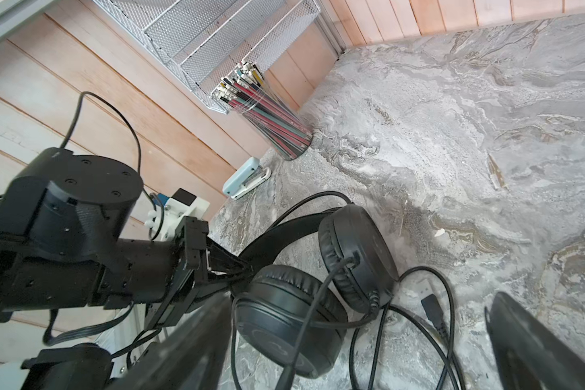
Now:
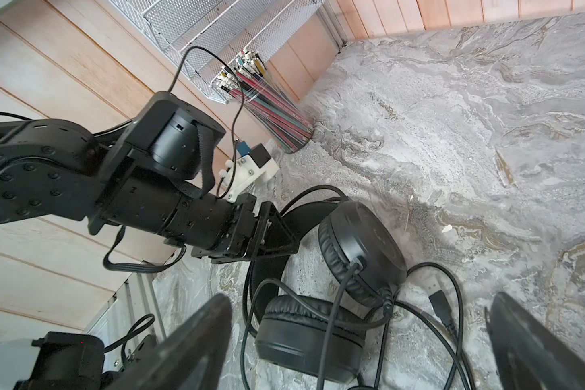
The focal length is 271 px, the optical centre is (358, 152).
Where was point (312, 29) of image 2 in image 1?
[311, 37]
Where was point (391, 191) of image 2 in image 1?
[386, 196]
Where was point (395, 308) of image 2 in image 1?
[389, 313]
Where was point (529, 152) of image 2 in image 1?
[520, 154]
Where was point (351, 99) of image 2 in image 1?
[348, 105]
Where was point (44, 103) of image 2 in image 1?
[52, 118]
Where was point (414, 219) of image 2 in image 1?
[408, 224]
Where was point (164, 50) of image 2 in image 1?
[166, 63]
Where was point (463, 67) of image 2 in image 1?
[457, 71]
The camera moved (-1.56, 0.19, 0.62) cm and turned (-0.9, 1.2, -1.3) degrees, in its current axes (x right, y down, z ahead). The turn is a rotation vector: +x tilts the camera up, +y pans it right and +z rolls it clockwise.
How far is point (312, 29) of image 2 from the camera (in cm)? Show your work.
Same point in image 1: (311, 37)
Lens distortion: small, but non-square pixels can throw off triangulation
Depth ≈ 76.1 cm
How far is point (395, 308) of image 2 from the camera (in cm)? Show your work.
Same point in image 1: (389, 313)
Lens distortion: small, but non-square pixels can throw off triangulation
Depth ≈ 28.3 cm
